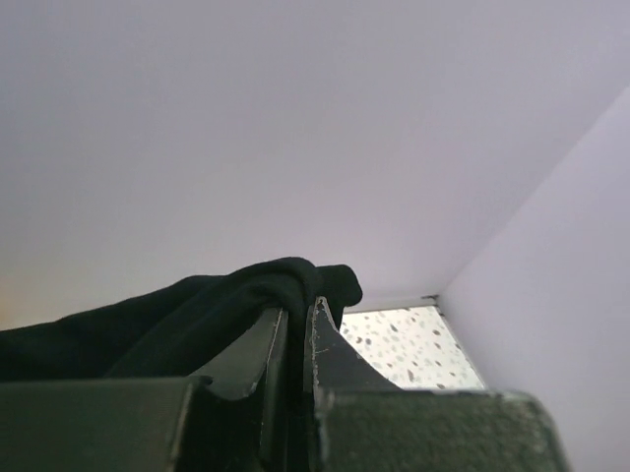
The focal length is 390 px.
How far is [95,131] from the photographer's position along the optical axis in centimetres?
41.3

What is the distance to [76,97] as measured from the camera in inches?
15.09

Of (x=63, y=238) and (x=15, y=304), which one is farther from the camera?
(x=15, y=304)

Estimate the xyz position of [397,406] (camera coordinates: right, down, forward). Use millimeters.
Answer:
(6, 14, 32)

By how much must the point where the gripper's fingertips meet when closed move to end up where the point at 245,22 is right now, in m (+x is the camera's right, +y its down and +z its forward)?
(-0.069, -0.245, 0.238)

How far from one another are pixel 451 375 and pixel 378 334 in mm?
188

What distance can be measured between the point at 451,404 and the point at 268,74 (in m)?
0.455

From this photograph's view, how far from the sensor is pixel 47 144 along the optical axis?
40.6 cm

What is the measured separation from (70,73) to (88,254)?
26.0cm

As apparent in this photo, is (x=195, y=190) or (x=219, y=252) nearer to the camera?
(x=195, y=190)

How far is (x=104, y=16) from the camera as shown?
34.3 centimetres

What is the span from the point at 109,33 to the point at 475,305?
35.77 inches

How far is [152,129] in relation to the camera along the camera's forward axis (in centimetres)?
43.4

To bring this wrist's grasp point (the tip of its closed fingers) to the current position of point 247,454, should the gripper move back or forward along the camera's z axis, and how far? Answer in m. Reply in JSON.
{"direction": "back", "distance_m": 0.093}

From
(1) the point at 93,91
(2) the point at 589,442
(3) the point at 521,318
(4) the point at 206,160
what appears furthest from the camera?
(3) the point at 521,318

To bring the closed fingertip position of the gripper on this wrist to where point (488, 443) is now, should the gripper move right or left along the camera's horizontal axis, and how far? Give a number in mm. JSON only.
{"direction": "right", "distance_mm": 22}

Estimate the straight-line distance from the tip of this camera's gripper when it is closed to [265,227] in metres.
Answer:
0.476

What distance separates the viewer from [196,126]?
45.0 cm

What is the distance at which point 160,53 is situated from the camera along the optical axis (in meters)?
0.380

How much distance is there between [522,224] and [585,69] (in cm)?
34.6

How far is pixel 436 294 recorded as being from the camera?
103.2cm

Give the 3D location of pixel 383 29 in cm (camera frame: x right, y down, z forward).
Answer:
(7.2, -24.4, 44.2)

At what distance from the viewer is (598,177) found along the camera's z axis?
0.732 meters

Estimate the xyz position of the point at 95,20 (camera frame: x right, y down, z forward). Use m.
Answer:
(-0.204, -0.198, 0.342)

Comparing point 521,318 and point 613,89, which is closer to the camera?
point 613,89

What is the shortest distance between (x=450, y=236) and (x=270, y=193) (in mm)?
452

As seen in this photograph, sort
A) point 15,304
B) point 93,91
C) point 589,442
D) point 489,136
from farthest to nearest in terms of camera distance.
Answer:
point 589,442 > point 489,136 > point 15,304 > point 93,91
